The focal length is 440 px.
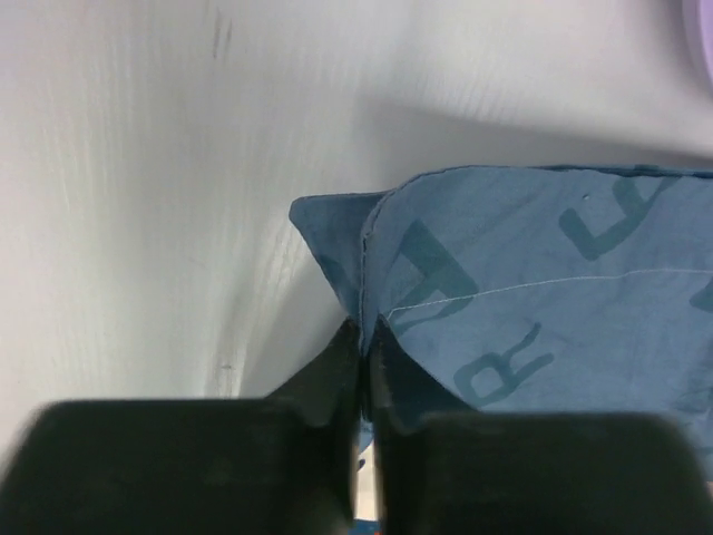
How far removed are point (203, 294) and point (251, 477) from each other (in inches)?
6.69

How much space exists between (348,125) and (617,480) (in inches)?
5.99

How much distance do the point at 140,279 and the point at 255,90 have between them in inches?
3.59

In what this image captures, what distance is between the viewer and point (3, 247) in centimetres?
16.5

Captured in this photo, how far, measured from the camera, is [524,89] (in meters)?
0.168

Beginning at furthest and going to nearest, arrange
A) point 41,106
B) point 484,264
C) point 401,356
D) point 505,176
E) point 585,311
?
point 585,311, point 484,264, point 505,176, point 41,106, point 401,356

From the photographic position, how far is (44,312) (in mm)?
181

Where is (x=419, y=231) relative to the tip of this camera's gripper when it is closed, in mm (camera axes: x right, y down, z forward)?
(23, -34, 31)

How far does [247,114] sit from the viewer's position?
0.511 ft

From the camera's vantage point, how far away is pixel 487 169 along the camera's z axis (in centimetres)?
17.3

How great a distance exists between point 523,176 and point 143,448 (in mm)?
175

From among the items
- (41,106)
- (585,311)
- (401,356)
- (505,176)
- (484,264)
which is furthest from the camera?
(585,311)

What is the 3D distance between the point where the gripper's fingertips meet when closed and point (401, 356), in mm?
46

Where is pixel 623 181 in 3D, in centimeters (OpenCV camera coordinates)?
(11.5, -3.8, 18.9)

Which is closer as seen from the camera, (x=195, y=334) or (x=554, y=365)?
(x=195, y=334)

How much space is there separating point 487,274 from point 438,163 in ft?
0.189

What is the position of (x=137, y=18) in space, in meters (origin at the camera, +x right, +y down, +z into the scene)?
(-0.071, -0.079, 0.136)

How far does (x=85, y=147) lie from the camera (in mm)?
152

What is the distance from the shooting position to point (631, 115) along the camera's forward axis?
181 mm

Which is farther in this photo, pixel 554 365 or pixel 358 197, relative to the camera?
pixel 554 365

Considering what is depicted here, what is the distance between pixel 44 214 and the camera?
6.35 inches

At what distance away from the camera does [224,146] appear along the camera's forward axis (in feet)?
0.525

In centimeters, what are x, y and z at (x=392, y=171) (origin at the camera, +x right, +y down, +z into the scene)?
(1.2, -3.9, 17.5)

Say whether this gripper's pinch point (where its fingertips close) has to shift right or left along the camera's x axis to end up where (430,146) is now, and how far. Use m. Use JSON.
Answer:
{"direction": "right", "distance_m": 0.026}

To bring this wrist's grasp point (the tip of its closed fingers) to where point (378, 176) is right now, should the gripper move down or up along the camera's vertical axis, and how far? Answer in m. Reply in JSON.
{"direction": "up", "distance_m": 0.056}
